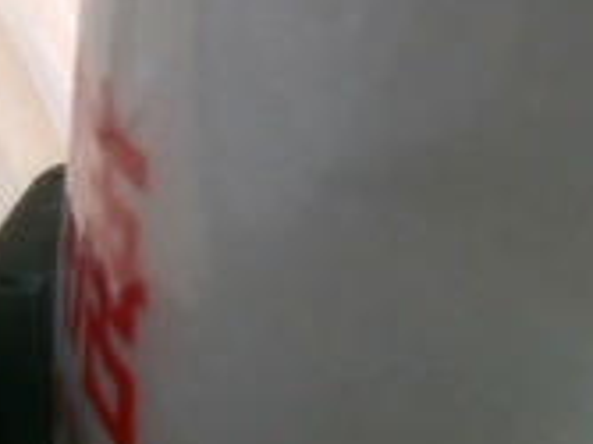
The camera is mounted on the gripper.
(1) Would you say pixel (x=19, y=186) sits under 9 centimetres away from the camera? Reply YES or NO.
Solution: NO
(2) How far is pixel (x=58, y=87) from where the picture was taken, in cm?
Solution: approximately 25.7 centimetres
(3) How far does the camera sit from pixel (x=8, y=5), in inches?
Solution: approximately 10.2 inches
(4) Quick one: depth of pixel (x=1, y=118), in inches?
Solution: approximately 9.1 inches
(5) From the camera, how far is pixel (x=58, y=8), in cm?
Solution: approximately 27.8 centimetres
